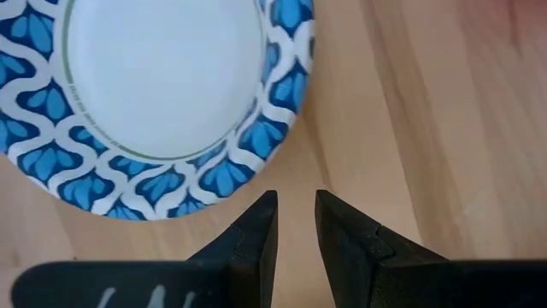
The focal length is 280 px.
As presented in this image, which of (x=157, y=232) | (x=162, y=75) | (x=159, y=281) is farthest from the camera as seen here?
(x=157, y=232)

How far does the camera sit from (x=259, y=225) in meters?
0.073

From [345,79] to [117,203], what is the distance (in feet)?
0.463

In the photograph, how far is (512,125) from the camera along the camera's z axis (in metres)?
0.152

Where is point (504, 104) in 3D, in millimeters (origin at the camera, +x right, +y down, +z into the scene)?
(126, -29, 151)

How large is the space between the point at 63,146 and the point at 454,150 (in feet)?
0.741

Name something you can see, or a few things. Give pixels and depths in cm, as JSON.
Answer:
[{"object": "blue-patterned dish", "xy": [162, 94], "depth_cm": 17.0}]

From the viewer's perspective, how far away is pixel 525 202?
0.518 ft

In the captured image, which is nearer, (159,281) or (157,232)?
(159,281)

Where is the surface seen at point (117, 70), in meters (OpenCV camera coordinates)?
(-0.099, -0.054, 0.171)

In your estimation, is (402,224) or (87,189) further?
(402,224)

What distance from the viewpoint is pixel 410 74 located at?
15.4 centimetres

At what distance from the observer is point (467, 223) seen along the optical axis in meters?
0.164

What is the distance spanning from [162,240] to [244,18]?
15.3 cm

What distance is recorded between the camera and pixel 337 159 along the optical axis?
0.548 feet

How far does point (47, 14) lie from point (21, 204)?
0.136 meters

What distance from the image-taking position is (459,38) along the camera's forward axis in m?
0.148

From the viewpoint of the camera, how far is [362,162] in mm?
165
